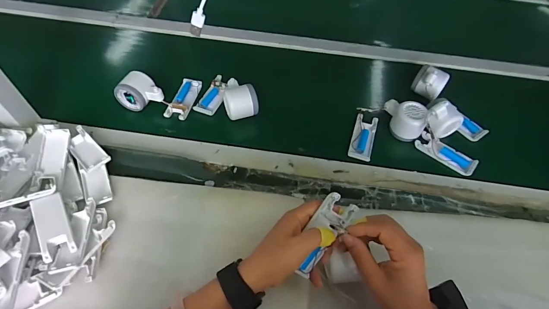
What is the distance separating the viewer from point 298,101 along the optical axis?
3.713 ft

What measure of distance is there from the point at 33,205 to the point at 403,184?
1.836ft

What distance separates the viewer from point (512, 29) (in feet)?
3.235

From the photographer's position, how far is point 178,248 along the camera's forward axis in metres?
0.479

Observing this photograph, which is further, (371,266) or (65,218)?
(65,218)

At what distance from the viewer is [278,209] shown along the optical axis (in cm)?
52.1

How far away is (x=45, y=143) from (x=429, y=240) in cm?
62.9

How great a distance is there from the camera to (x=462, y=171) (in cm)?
57.9

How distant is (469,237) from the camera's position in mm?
514

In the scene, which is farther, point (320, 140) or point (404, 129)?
point (320, 140)

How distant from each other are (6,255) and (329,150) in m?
0.861

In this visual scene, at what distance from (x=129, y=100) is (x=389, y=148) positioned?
1.596ft

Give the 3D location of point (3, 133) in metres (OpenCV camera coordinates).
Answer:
(-0.438, -0.034, 0.531)

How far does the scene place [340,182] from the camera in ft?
1.810

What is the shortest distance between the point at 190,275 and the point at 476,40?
1206 millimetres

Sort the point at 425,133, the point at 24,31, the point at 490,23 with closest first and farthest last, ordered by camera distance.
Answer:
1. the point at 425,133
2. the point at 24,31
3. the point at 490,23

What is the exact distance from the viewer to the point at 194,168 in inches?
21.53

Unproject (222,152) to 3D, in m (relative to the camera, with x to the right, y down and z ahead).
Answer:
(-0.091, -0.003, 0.577)

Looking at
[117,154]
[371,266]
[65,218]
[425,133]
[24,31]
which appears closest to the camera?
[371,266]

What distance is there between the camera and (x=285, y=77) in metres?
1.135

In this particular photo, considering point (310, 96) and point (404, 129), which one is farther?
point (310, 96)

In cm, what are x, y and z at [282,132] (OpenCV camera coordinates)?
(3.1, -8.1, 120.2)

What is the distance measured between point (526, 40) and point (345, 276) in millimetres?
903
